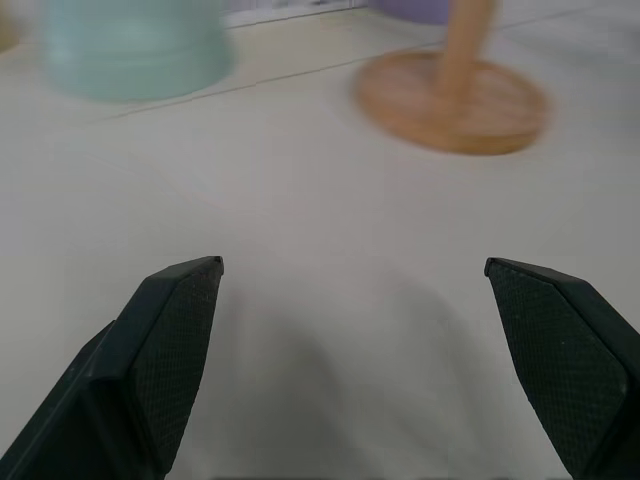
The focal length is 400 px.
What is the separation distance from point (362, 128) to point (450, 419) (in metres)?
0.181

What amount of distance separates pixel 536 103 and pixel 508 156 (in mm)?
57

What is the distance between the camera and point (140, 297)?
2.80 inches

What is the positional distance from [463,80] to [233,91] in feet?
0.503

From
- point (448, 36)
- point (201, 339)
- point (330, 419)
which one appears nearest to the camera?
point (201, 339)

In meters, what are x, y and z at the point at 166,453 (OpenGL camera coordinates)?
(-0.026, -0.037, -0.067)

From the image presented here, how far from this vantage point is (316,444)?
4.38 inches

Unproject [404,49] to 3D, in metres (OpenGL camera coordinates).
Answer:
(0.074, 0.169, -0.344)

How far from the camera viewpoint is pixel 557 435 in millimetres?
72

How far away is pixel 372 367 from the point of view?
5.04 inches

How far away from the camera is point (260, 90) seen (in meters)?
0.279

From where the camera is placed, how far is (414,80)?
274 mm

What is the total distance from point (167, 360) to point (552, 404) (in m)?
0.072

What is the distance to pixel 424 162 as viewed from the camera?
0.732 ft

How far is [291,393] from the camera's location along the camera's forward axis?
0.121m

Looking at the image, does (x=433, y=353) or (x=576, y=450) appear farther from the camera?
(x=433, y=353)

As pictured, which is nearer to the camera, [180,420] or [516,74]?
[180,420]

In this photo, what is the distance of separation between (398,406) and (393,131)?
17.1cm

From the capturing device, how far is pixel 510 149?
0.766 ft

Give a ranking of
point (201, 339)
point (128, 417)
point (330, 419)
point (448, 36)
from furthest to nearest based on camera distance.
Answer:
point (448, 36), point (330, 419), point (201, 339), point (128, 417)

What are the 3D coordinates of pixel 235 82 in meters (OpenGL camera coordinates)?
(-0.061, 0.116, -0.285)

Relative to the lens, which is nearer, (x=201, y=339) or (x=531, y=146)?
(x=201, y=339)
